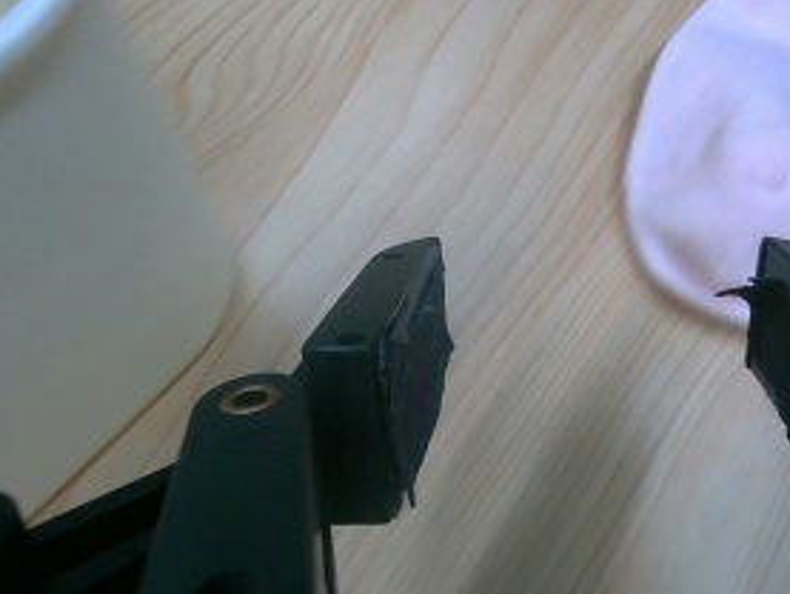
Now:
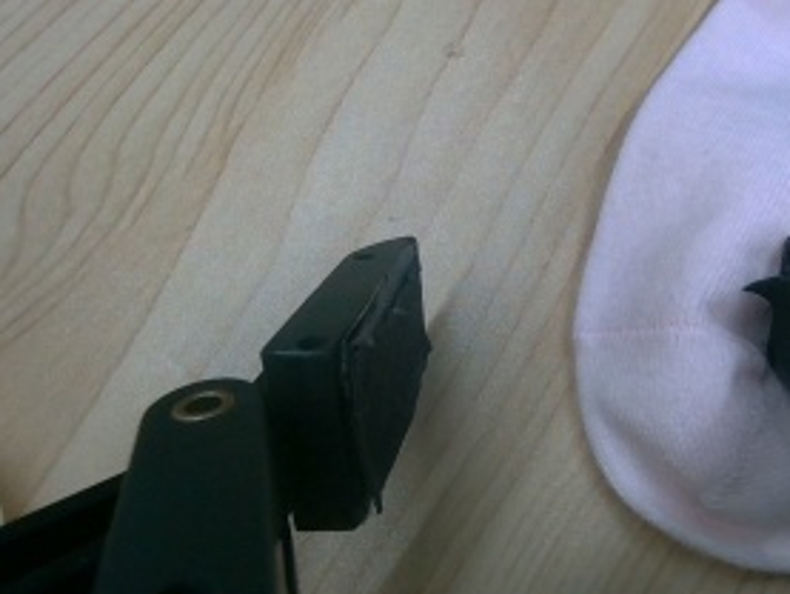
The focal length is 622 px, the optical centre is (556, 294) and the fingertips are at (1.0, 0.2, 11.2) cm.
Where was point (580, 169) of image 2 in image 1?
[615, 90]
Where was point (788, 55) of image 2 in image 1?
[761, 29]
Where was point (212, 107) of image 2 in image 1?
[353, 25]
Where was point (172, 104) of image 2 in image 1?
[323, 21]
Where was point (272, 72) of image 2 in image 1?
[395, 8]
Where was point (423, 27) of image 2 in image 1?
out of view
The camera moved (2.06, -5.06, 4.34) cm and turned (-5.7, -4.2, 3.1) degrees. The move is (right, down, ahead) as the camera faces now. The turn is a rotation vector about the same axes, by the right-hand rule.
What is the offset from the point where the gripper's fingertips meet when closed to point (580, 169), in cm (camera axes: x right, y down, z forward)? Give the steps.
Match in image 1: (615, 90)
Lens distortion: small
Without the rotation = (615, 90) rotated by (5.7, 4.2, -3.1) degrees = (651, 12)
Shift in y = 12 − 169 = -157 px
Pixels from centre = 12 − 294 = -282 px
Depth = (focal length × move down − pixels from centre × move ahead) / shift = (622 × (-5.06) − (-282) × 4.34) / (-157) = (-3147.32 − (-1223.88)) / (-157) = -1923.44 / (-157) = 12.3 cm
Right of the camera = (x − centre x) × depth / focal length = (580 − 556) × 12.3 / 622 = 0.5 cm
Down from the camera = (y − centre y) × depth / focal length = (169 − 294) × 12.3 / 622 = -2.5 cm
From the fingertips = (right, down, depth) − fingertips = (0.5, -2.5, 12.3) − (1.0, 0.2, 11.2) = (-0.5, -2.7, 1.1) cm
Would closing now pinch that exact spot? no
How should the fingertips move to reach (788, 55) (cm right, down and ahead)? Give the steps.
Match in image 1: (761, 29)
Lens distortion: small
Without the rotation = (761, 29) rotated by (5.7, 4.2, -3.1) degrees = (807, -69)
Shift in y = -69 − 55 = -124 px
Pixels from centre = -69 − 294 = -363 px
Depth = (focal length × move down − pixels from centre × move ahead) / shift = (622 × (-5.06) − (-363) × 4.34) / (-124) = (-3147.32 − (-1575.42)) / (-124) = -1571.9 / (-124) = 12.7 cm
Right of the camera = (x − centre x) × depth / focal length = (788 − 556) × 12.7 / 622 = 4.7 cm
Down from the camera = (y − centre y) × depth / focal length = (55 − 294) × 12.7 / 622 = -4.9 cm
From the fingertips = (right, down, depth) − fingertips = (4.7, -4.9, 12.7) − (1.0, 0.2, 11.2) = (3.7, -5.1, 1.5) cm
Would closing now pinch that exact spot? no
